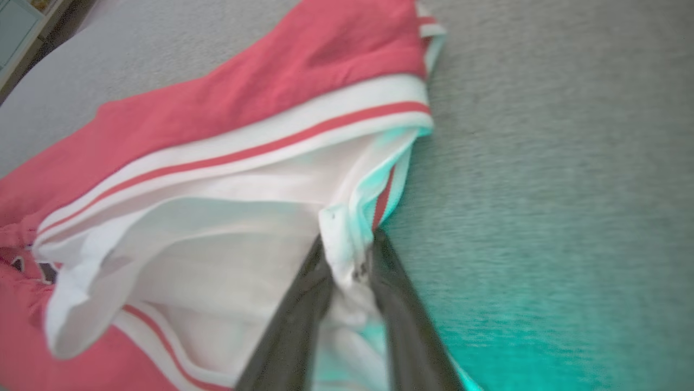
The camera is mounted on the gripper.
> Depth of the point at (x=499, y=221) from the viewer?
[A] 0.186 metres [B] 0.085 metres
[B]
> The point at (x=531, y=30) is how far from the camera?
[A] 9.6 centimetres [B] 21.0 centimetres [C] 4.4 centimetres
[A]
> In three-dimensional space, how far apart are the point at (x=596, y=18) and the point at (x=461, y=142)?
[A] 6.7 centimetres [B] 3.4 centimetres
[A]
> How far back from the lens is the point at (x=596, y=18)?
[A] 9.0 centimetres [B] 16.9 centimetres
[A]
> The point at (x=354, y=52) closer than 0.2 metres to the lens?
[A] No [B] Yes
[B]
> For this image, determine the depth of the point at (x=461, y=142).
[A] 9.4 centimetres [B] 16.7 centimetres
[A]
